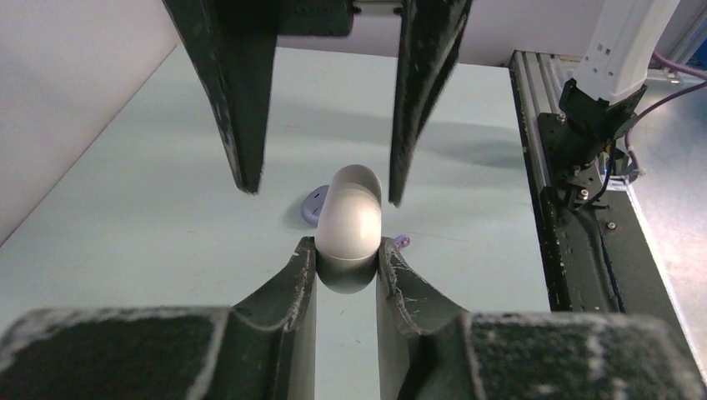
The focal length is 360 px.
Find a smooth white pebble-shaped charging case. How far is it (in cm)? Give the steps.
Location: (350, 220)
Endpoints: (317, 223), (381, 234)
Span in pixels = sqrt((381 - 317)^2 + (234 - 223)^2) = 65 px
Actual span ≈ 2.4 cm
Depth = focal length * actual span / span in pixels = 360 * 2.4 / 65 = 13.3 cm
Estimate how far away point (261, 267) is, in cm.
45.3
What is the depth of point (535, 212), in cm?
51.8
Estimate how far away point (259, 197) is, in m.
0.521
